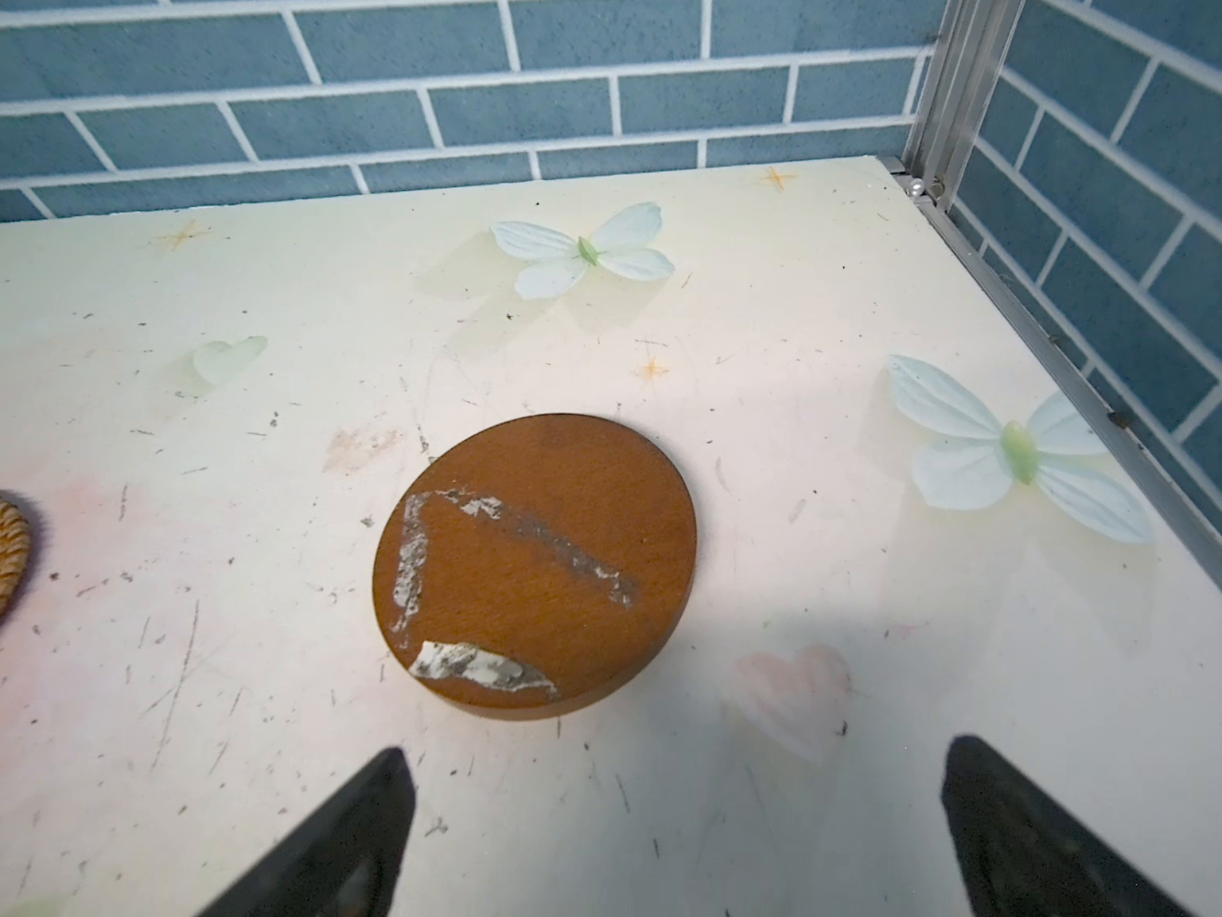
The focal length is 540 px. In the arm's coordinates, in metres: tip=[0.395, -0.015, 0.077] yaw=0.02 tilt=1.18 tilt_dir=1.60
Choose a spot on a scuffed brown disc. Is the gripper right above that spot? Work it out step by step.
Scuffed brown disc: at (536, 565)
Going straight down, the gripper lands at: (672, 836)
Gap right in the picture ≈ -0.045 m
Gap up in the picture ≈ 0.072 m
Picture right, in the arm's axes = (cos(yaw), sin(yaw)) = (cos(0.02), sin(0.02)) = (1.000, 0.020)
Picture up, in the arm's axes = (-sin(yaw), cos(yaw)) = (-0.020, 1.000)
Move = gap right × picture right + gap up × picture up = -0.045 × (1.000, 0.020) + 0.072 × (-0.020, 1.000) = (-0.046, 0.071) m
Goal = tip + move = (0.395, -0.015) + (-0.046, 0.071) = (0.349, 0.056) m
Length of the move = √((-0.046)² + 0.071²) = 0.085 m
Lined up (within 0.02 m)? 0.085 ≥ 0.02, so no
